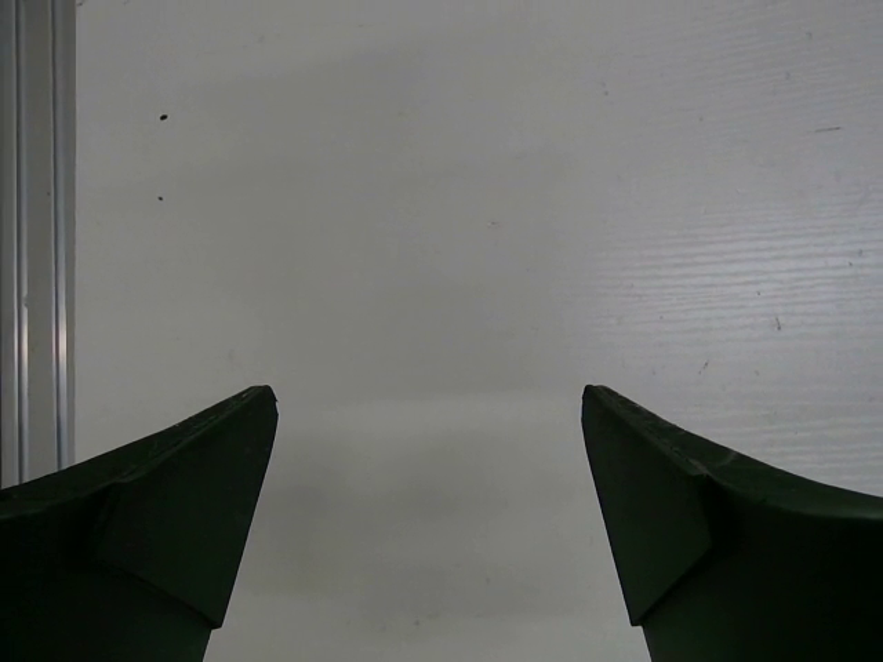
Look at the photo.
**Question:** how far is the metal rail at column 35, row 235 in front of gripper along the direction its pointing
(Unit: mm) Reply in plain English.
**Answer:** 187 millimetres ahead.

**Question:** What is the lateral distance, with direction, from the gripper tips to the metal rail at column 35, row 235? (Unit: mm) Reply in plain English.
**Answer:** That's 257 millimetres to the left.

